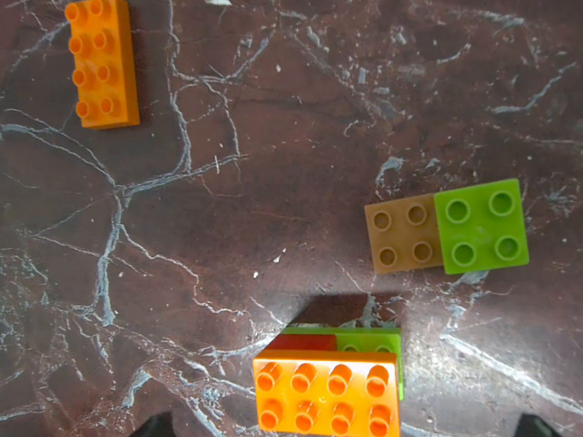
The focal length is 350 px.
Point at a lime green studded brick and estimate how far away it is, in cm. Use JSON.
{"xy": [480, 213], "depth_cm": 13.9}
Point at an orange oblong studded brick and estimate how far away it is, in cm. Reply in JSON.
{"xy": [101, 49], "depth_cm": 19.0}
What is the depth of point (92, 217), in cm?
21.8
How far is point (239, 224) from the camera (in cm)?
19.6
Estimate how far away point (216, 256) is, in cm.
20.1
